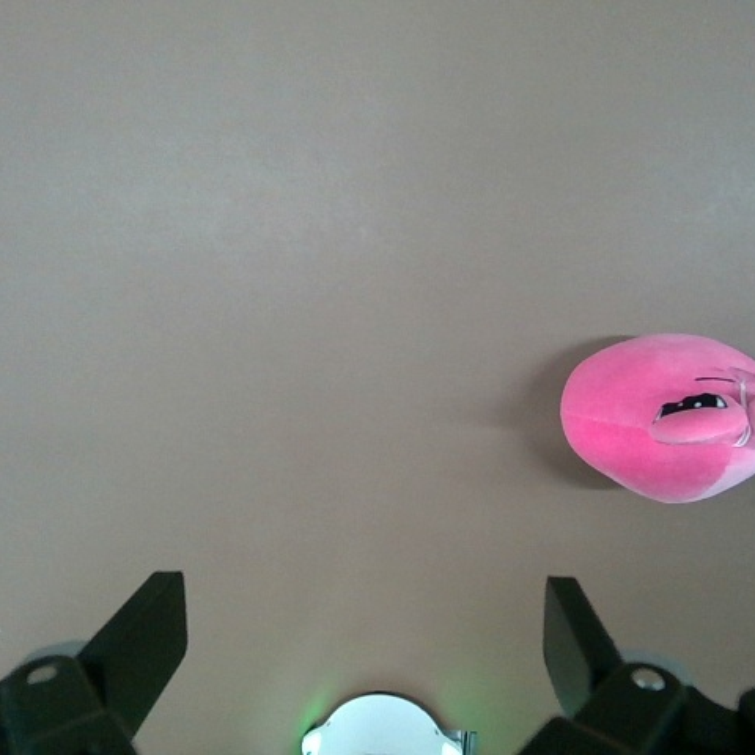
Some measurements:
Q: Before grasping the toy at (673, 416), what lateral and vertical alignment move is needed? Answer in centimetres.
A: 20 to the right, then 2 up
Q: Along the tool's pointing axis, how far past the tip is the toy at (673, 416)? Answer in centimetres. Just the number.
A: 27
